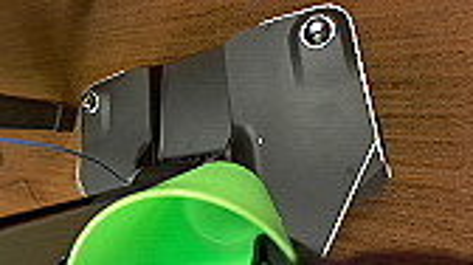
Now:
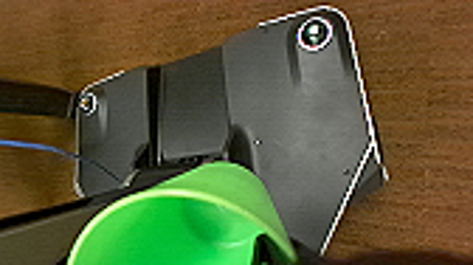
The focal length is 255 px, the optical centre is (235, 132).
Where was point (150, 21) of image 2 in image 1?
out of view
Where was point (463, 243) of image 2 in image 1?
out of view
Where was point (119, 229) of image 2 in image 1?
on the gripper
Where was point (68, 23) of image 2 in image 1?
out of view
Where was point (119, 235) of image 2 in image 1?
on the gripper
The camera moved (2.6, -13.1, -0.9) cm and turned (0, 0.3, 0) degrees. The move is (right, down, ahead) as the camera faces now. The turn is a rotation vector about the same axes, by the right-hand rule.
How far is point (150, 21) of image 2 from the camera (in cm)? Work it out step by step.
Same point in image 1: out of view, so can't triangulate
Estimated depth ≈ 70.3 cm
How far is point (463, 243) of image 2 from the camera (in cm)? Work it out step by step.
Same point in image 1: out of view, so can't triangulate
Estimated depth ≈ 45.7 cm
